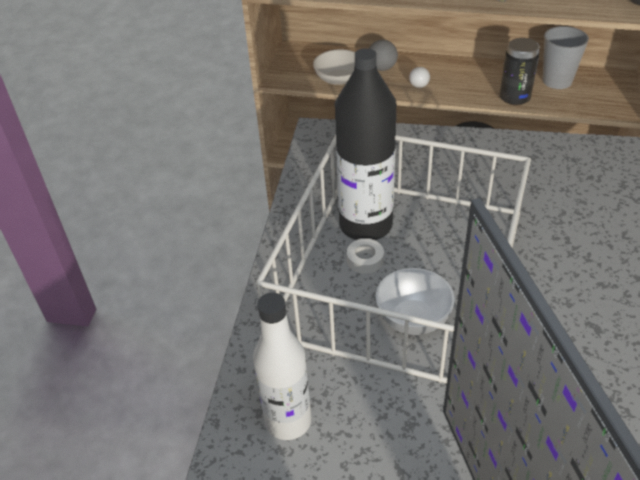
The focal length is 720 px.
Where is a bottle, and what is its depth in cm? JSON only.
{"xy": [281, 372], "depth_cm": 81.1}
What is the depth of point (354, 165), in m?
1.050
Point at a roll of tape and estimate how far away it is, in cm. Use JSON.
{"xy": [365, 263], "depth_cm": 109.5}
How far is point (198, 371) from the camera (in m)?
1.815
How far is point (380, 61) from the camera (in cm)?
155.1
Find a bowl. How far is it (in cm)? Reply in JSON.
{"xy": [415, 298], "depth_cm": 105.8}
